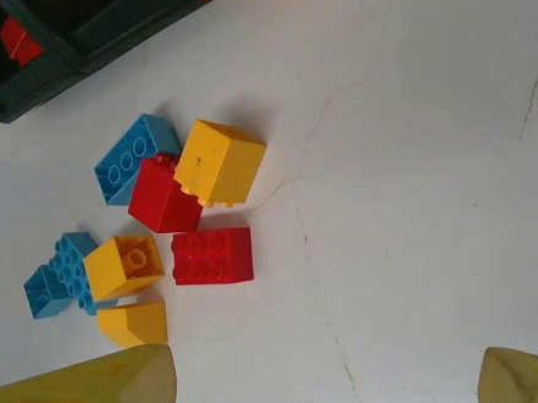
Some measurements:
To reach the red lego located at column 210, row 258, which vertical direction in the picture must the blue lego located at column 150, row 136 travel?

down

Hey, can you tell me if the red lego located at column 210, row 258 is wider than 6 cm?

Nope

